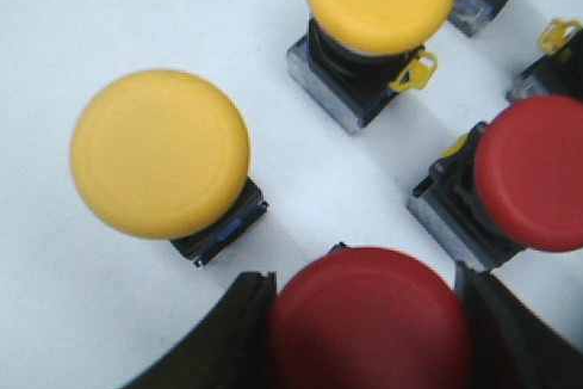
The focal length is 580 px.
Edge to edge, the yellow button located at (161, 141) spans 3.8 centimetres.
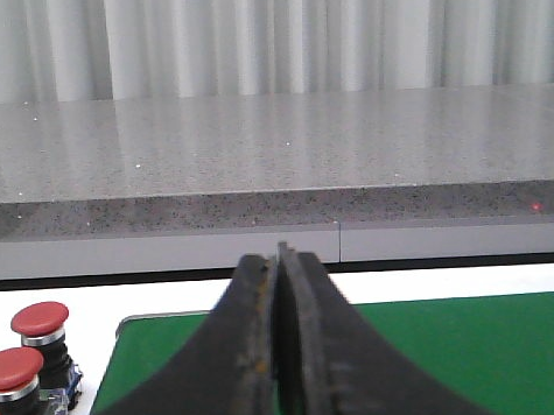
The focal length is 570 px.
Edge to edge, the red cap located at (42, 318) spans 3.6 centimetres.
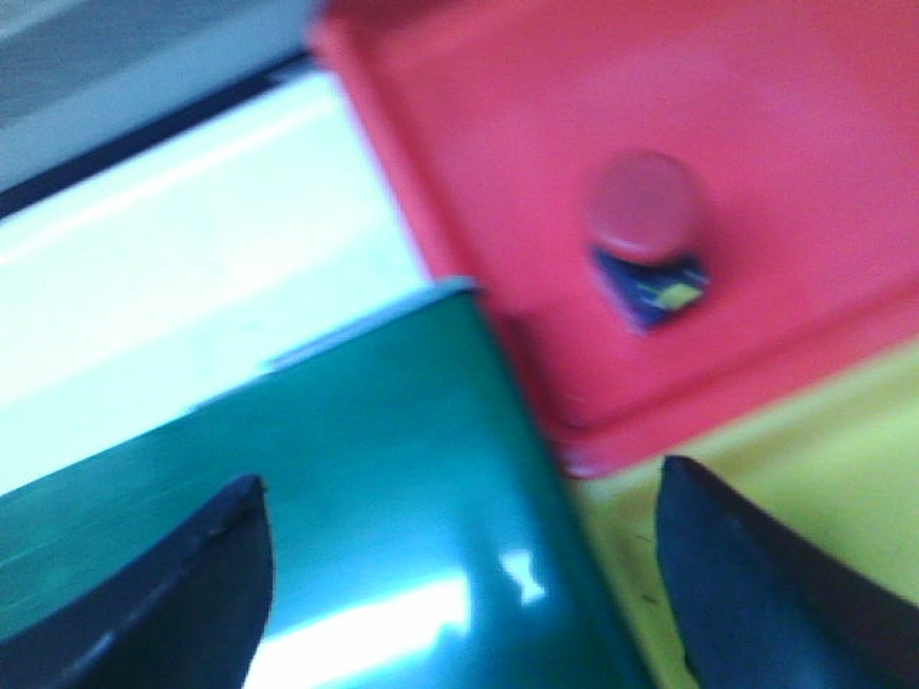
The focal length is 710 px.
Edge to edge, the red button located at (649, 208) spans 3.6 centimetres.
